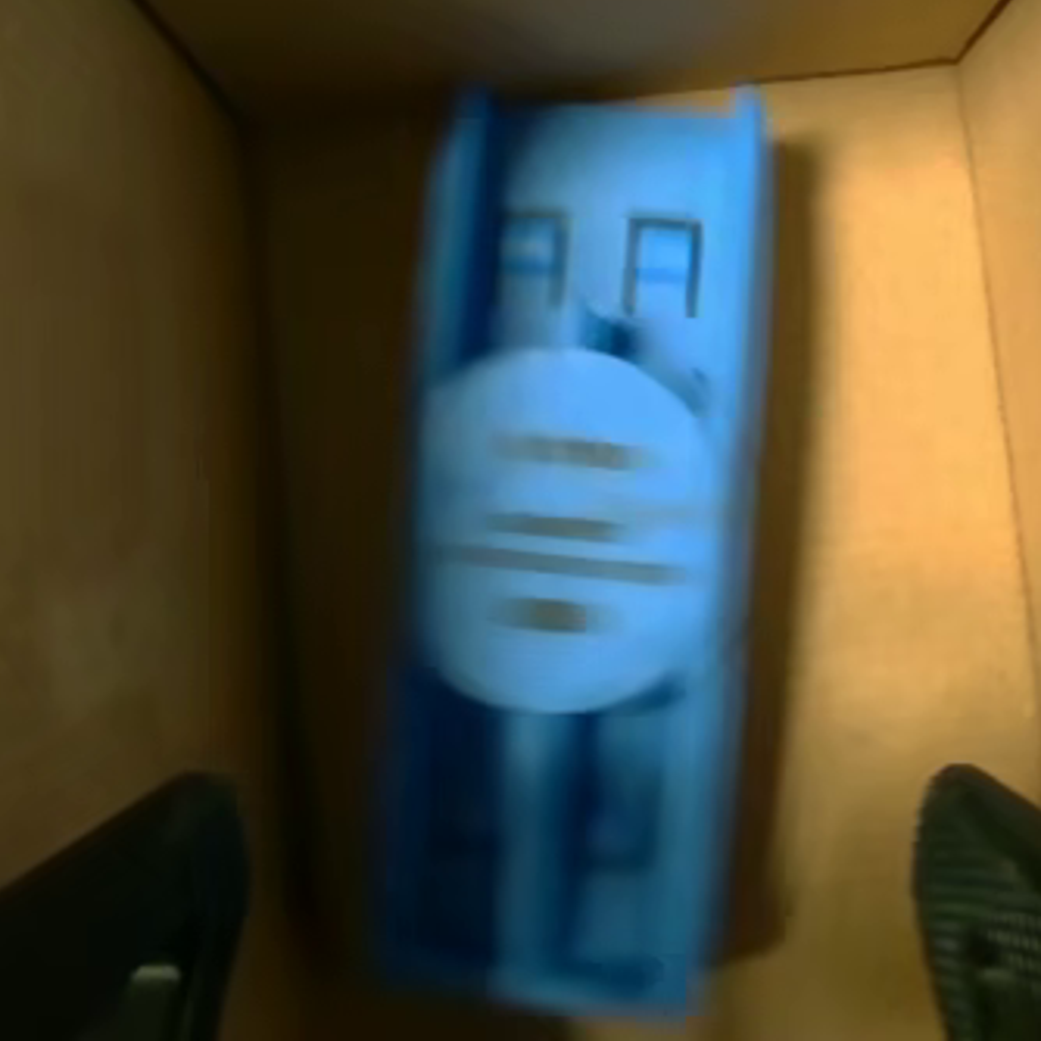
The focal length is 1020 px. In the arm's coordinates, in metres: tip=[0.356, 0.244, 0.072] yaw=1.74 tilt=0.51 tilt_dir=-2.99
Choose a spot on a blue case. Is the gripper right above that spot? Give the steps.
Blue case: at (562, 755)
Spot straight below the gripper: (572, 738)
Offset right in the image ≈ -0.001 m
Offset up in the image ≈ -0.003 m
Image right, in the arm's axes = (cos(yaw), sin(yaw)) = (cos(1.74), sin(1.74)) = (-0.168, 0.986)
Image up, in the arm's axes = (-sin(yaw), cos(yaw)) = (-0.986, -0.168)
Move = offset right · image right + offset up · image up = -0.001 · (-0.168, 0.986) + (-0.003) · (-0.986, -0.168) = (0.003, 0.000) m
Target = tip + move = (0.356, 0.244) + (0.003, 0.000) = (0.359, 0.244) m
Length of the move = √(0.003² + 0.000²) = 0.003 m
Lined up (within 0.02 m)? 0.003 < 0.02, so yes
